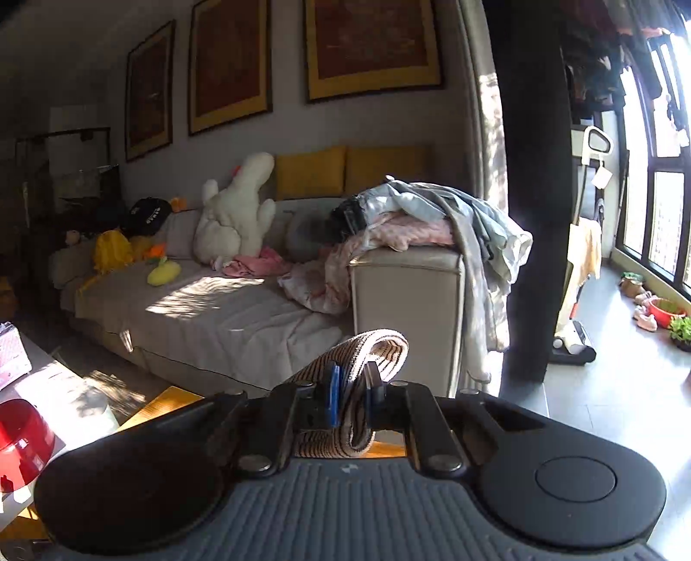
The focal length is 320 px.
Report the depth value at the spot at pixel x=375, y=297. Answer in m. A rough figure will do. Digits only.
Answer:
0.71
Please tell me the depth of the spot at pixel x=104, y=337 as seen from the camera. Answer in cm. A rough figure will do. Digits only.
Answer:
136
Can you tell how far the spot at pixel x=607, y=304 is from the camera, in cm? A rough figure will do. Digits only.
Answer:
184
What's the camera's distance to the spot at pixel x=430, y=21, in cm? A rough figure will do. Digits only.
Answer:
106
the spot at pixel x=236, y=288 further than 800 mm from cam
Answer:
yes
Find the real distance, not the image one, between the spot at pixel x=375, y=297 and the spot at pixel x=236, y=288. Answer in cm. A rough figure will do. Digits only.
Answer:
65
